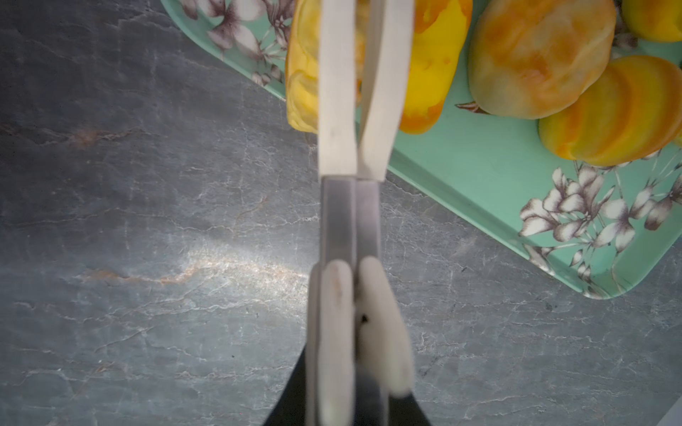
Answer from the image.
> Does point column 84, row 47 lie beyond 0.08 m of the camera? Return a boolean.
True
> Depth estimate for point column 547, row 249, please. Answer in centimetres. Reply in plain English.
Seen from the camera, point column 547, row 249 lies at a depth of 22.4 cm.
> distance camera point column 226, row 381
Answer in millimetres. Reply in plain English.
Looking through the camera, point column 226, row 381 is about 228 mm away.
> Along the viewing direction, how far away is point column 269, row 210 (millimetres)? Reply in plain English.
The distance from the camera to point column 269, row 210 is 192 mm.
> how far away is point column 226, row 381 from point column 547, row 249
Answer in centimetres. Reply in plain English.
The 3D distance between point column 547, row 249 and point column 226, row 381 comes to 32.5 cm.
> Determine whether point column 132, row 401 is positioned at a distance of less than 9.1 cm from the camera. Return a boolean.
False
